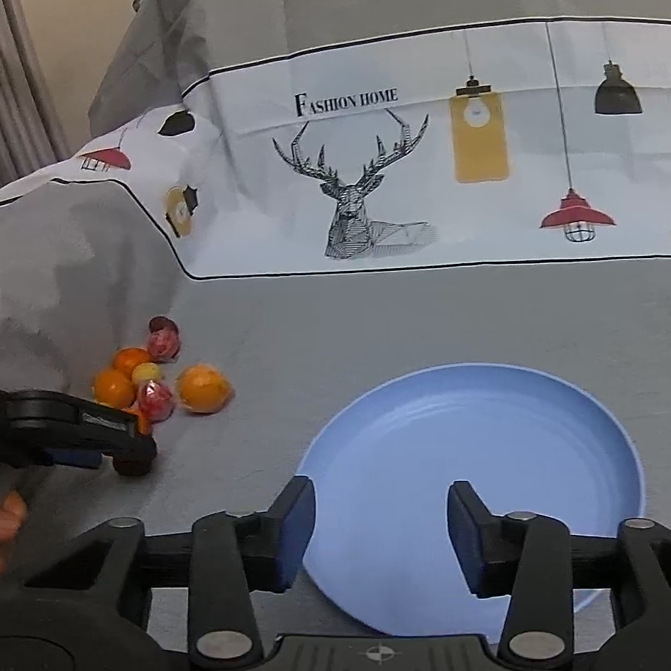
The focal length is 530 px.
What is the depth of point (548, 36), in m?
0.506
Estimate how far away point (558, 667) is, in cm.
5.4
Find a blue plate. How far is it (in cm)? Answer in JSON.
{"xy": [526, 437], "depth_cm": 32.8}
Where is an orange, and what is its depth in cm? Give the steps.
Location: (203, 389)
Endpoints: (184, 371), (221, 408)
Apparent span = √((221 - 184)² + (408 - 371)²) = 52 px
Real span ≈ 4.1 cm
Depth = focal length × real span / apparent span = 530 × 4.1 / 52 = 41.8 cm
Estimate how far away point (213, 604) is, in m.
0.066
